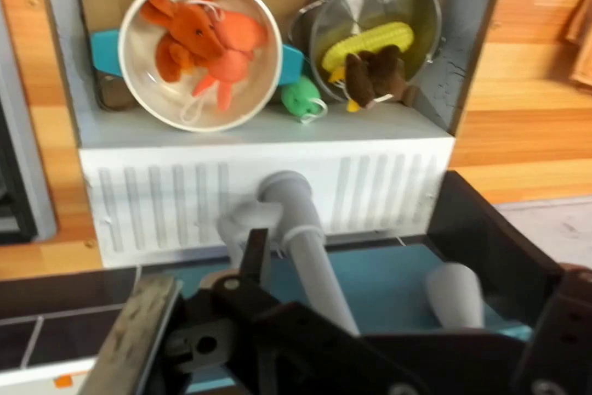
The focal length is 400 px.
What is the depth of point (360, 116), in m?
0.404
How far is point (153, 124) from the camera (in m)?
0.345
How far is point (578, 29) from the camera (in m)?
0.349
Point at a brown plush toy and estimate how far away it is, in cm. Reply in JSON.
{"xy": [189, 47], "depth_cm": 31.8}
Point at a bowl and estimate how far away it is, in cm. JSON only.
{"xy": [162, 96], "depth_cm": 33.9}
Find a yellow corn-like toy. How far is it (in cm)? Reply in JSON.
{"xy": [391, 33], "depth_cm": 38.1}
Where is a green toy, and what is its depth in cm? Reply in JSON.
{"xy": [301, 97], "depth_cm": 36.5}
